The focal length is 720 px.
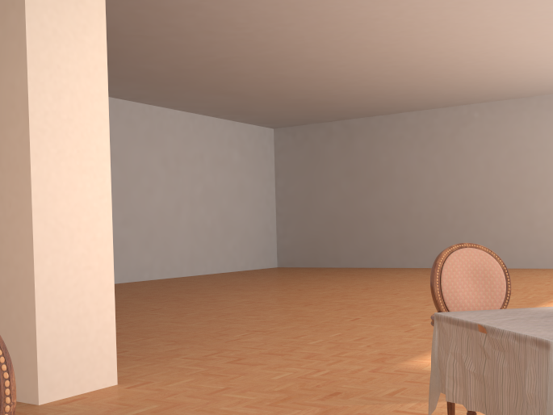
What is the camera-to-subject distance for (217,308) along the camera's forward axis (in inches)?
381

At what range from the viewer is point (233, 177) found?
19.1 metres

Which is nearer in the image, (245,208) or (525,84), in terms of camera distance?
(525,84)

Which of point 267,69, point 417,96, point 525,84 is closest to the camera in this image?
point 267,69

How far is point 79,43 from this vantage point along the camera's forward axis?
183 inches

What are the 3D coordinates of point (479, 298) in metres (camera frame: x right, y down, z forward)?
(0.93, 0.42, 3.30)

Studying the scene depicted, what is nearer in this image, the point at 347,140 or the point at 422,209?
the point at 422,209

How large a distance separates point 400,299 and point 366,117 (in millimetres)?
9711

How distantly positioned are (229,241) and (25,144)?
1453cm

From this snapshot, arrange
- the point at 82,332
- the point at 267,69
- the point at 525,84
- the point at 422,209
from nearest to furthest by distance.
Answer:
the point at 82,332, the point at 267,69, the point at 525,84, the point at 422,209

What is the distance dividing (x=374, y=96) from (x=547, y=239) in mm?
5201

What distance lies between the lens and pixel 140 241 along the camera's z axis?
52.4 feet

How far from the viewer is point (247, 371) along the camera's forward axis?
5132mm

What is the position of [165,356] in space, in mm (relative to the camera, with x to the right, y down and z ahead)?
(-919, 1237, 5867)

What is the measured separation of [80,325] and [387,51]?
29.5 feet

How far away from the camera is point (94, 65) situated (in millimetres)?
4763

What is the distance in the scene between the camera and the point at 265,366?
5336mm

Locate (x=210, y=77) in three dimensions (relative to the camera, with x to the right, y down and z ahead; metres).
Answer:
(-1.26, -2.48, 13.78)

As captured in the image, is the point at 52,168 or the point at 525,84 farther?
the point at 525,84

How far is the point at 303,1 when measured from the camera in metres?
9.48

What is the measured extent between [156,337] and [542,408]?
5.38m

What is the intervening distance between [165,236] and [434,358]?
14.3 m

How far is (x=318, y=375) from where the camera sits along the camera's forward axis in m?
4.93
